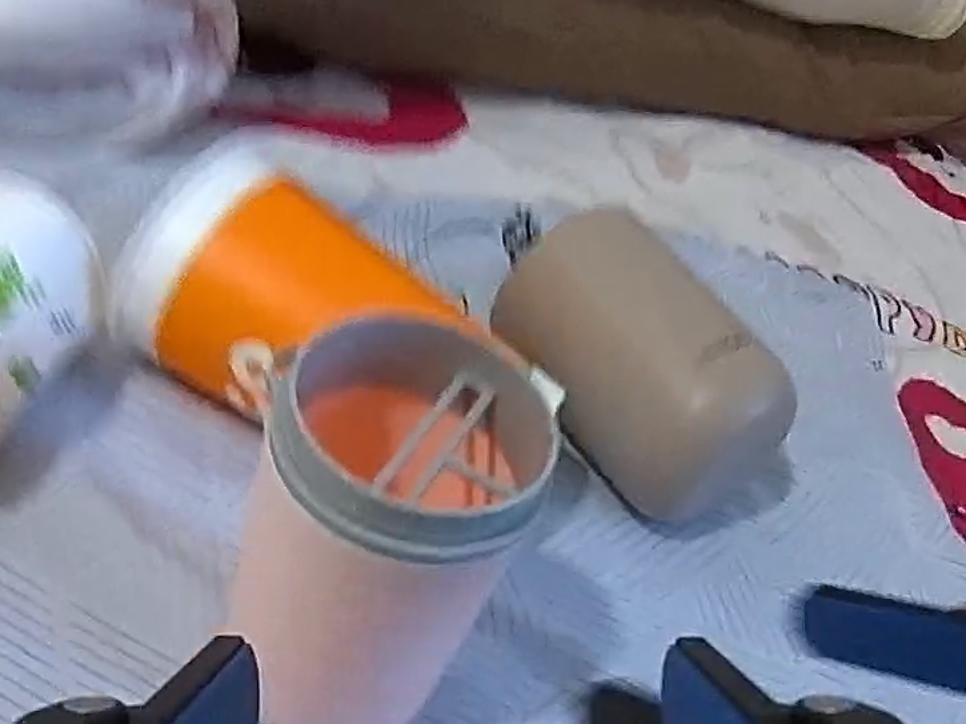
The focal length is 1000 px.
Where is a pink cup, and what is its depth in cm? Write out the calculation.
Position in the image: (412, 440)
Edge pixels: (248, 505), (506, 561)
Apparent size = √((506 − 248)² + (561 − 505)²) = 264 px
True size ≈ 5.7 cm
Distance from the camera = focal length × true size / apparent size = 1000 × 5.7 / 264 = 21.6 cm
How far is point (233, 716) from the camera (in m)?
0.126
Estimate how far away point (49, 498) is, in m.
0.295
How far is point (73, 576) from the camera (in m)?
0.280
